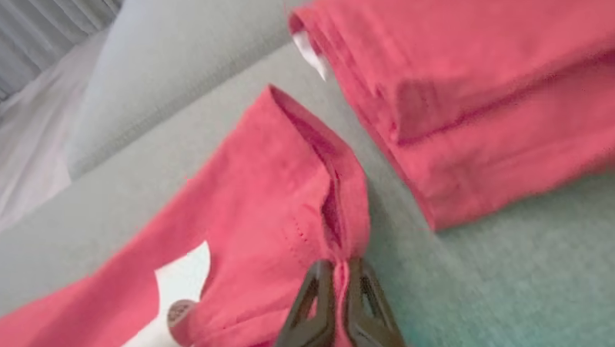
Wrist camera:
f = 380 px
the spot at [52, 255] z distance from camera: 250 mm.
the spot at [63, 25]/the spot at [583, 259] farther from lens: The spot at [63, 25].
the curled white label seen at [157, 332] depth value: 112 mm.
